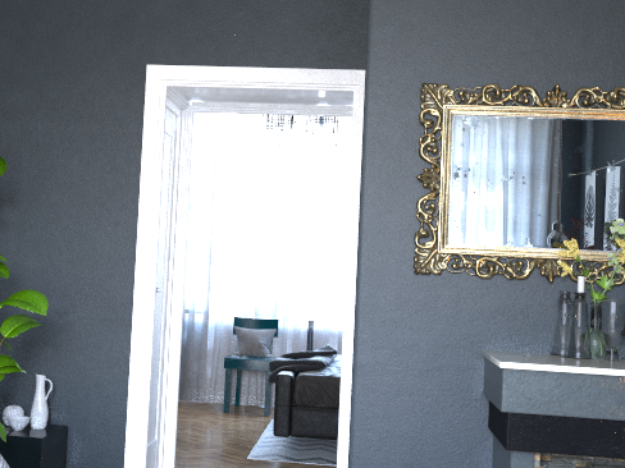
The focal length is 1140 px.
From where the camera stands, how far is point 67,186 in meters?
5.88

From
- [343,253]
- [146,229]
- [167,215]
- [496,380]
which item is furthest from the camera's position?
[343,253]

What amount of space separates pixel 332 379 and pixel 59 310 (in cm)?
235

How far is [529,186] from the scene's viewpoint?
4.61 metres

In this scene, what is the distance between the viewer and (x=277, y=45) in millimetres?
5850

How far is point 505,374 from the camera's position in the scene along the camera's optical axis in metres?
4.02

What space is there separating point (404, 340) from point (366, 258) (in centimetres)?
36

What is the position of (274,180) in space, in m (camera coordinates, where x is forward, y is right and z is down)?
(10.40, -0.35, -0.49)

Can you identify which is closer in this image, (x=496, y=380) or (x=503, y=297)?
(x=496, y=380)

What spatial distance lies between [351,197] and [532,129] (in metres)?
1.36

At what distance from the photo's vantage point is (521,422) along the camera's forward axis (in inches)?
158

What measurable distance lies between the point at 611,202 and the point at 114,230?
2526 millimetres

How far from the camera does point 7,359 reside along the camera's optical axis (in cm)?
466

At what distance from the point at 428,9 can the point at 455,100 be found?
39 cm

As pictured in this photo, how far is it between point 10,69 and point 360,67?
185 cm

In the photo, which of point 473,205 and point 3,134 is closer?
point 473,205

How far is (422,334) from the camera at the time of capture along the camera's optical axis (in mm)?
4635

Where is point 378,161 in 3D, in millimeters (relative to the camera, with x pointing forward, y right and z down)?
(4667, 265, -295)

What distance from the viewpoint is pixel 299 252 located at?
1033cm

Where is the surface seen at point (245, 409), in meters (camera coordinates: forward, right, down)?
(10.04, -0.59, 1.55)

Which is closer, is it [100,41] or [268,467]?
[100,41]

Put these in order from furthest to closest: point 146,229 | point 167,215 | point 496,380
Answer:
point 167,215 → point 146,229 → point 496,380

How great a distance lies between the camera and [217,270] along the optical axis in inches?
409
